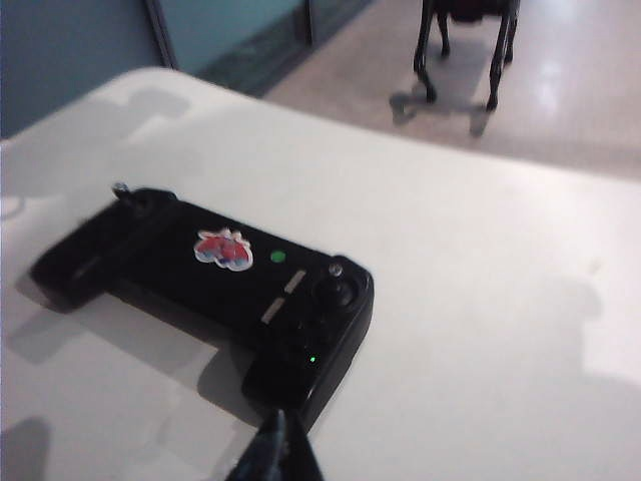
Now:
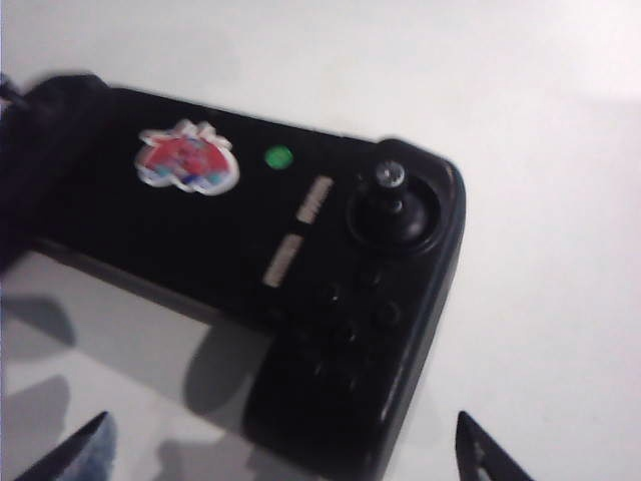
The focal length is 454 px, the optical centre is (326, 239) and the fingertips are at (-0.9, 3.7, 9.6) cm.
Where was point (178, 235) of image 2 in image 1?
[214, 290]
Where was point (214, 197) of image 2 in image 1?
[237, 272]
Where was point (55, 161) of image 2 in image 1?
[144, 238]
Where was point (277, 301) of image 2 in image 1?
[267, 329]
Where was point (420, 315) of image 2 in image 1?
[341, 340]
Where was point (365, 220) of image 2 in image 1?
[320, 294]
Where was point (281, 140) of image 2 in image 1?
[280, 247]
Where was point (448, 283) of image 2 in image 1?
[361, 331]
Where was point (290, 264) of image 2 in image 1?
[276, 312]
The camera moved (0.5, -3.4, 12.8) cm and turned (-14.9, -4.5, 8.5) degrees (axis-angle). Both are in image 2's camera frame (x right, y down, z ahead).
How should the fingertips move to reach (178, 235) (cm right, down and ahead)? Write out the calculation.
Match in image 1: (214, 290)
Lens distortion: small
Corrected for the turn = (214, 290) rotated by (14.9, 4.5, -8.5) degrees = (251, 185)
Shift in x = 251 - 178 = 73 px
Pixels from centre = 251 - 326 = -75 px
Depth = (focal length * move right - pixels from centre * move ahead) / shift = (454 * 0.5 - (-75) * 12.8) / 73 = (227 - (-960)) / 73 = 1187 / 73 = 16.3 cm
Right of the camera = (x - centre x) * depth / focal length = (178 - 326) * 16.3 / 454 = -5.3 cm
Down from the camera = (y - centre y) * depth / focal length = (235 - 239) * 16.3 / 454 = -0.1 cm
From the fingertips = (right, down, depth) - fingertips = (-5.3, -0.1, 16.3) - (-0.9, 3.7, 9.6) = (-4.4, -3.8, 6.7) cm
Between the fingers? no
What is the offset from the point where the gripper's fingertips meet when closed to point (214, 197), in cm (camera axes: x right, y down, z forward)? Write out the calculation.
Match in image 1: (237, 272)
Lens distortion: small
Corrected for the turn = (237, 272) rotated by (14.9, 4.5, -8.5) degrees = (270, 164)
Shift in x = 270 - 214 = 56 px
Pixels from centre = 270 - 326 = -56 px
Depth = (focal length * move right - pixels from centre * move ahead) / shift = (454 * 0.5 - (-56) * 12.8) / 56 = (227 - (-716.8)) / 56 = 943.8 / 56 = 16.9 cm
Right of the camera = (x - centre x) * depth / focal length = (214 - 326) * 16.9 / 454 = -4.2 cm
Down from the camera = (y - centre y) * depth / focal length = (197 - 239) * 16.9 / 454 = -1.6 cm
From the fingertips = (right, down, depth) - fingertips = (-4.2, -1.6, 16.9) - (-0.9, 3.7, 9.6) = (-3.3, -5.3, 7.3) cm
Between the fingers? no
